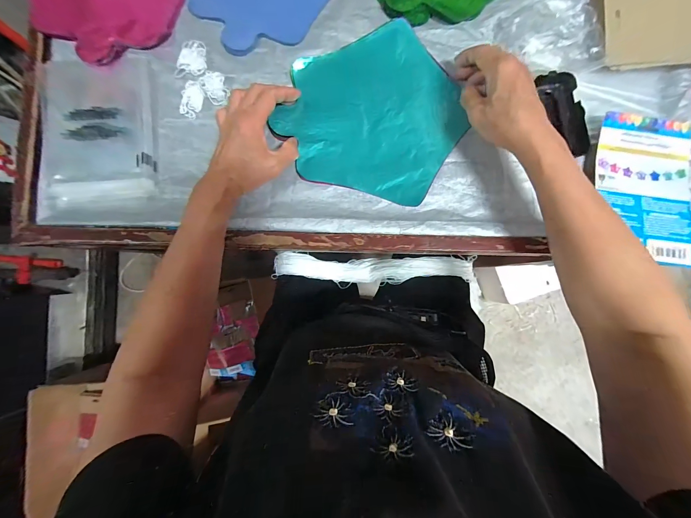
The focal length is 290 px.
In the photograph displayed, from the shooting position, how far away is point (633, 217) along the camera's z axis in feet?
1.161

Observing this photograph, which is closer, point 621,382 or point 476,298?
point 621,382

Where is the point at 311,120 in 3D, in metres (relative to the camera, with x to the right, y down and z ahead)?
(-0.046, -0.188, 0.395)

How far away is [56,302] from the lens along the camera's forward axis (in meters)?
0.920

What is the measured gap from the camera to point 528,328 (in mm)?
1044

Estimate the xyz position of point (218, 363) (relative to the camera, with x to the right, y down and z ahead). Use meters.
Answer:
(-0.412, 0.337, 0.946)

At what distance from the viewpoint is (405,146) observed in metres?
0.395

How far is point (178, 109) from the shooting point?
0.397 m

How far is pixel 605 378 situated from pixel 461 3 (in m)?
0.483

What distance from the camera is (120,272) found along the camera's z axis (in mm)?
1070

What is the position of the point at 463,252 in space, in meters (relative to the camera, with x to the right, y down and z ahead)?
(0.150, -0.009, 0.369)

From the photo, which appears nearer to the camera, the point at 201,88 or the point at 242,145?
the point at 242,145

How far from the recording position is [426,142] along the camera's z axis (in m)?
0.389

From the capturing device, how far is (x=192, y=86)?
0.387 metres

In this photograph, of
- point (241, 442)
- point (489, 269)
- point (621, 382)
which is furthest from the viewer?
point (489, 269)

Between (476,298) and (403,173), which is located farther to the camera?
(476,298)

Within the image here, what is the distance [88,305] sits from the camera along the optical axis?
3.168 ft

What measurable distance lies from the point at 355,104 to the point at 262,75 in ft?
0.433

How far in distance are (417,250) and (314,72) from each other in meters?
0.276

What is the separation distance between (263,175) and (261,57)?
0.610 feet

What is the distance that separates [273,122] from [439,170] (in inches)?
8.98

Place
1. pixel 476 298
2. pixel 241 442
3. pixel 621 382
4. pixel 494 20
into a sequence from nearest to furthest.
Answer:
pixel 621 382
pixel 241 442
pixel 494 20
pixel 476 298

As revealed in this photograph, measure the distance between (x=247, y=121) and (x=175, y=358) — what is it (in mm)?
267
